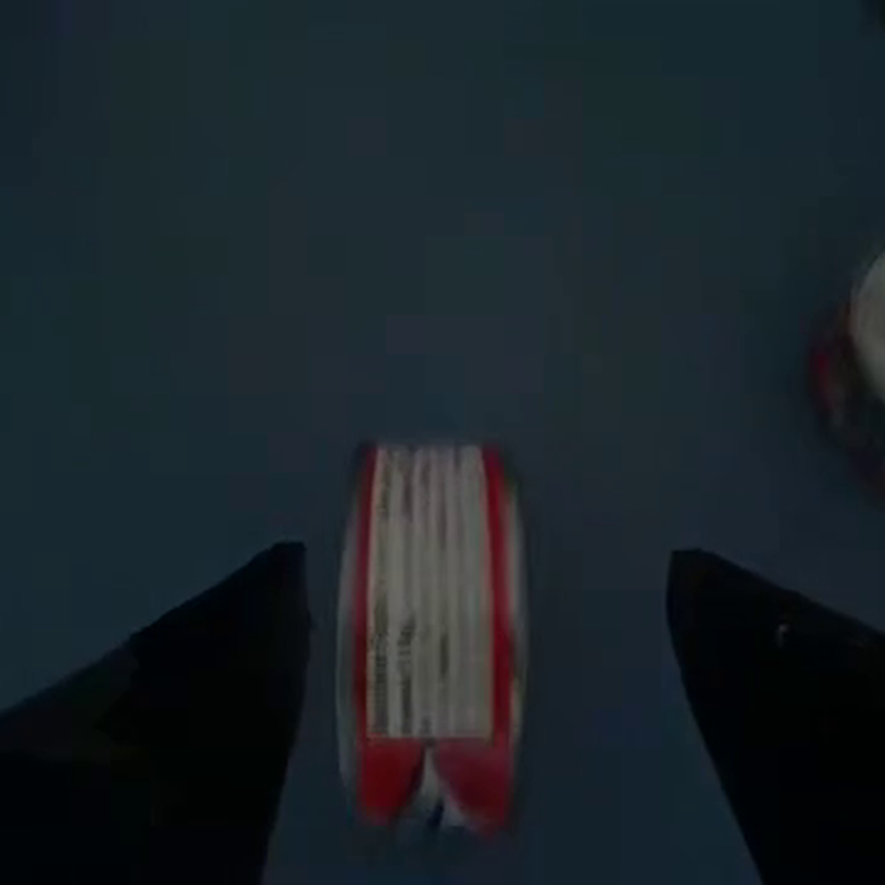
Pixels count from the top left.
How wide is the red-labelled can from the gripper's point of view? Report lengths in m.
0.033 m

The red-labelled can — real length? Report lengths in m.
Looks like 0.073 m.

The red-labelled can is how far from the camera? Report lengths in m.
0.142 m.

